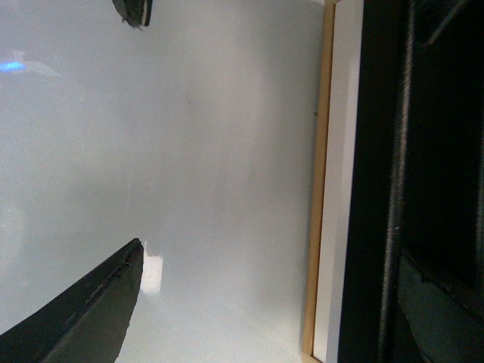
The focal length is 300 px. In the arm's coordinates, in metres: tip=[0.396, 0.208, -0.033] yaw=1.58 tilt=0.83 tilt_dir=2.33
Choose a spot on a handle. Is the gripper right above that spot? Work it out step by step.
Handle: at (396, 189)
Spot straight below the gripper: (133, 217)
Offset right in the picture ~ 0.019 m
Offset up in the picture ~ 0.022 m
Picture right, in the arm's axes = (cos(yaw), sin(yaw)) = (cos(1.58), sin(1.58)) = (-0.009, 1.000)
Picture up, in the arm's axes = (-sin(yaw), cos(yaw)) = (-1.000, -0.009)
Move = offset right * picture right + offset up * picture up = 0.019 * (-0.009, 1.000) + 0.022 * (-1.000, -0.009) = (-0.022, 0.019) m
Goal = tip + move = (0.396, 0.208) + (-0.022, 0.019) = (0.374, 0.227) m
Distance to move = sqrt((-0.022)**2 + 0.019**2) = 0.029 m
Lined up (within 0.02 m)? 0.029 >= 0.02, so no
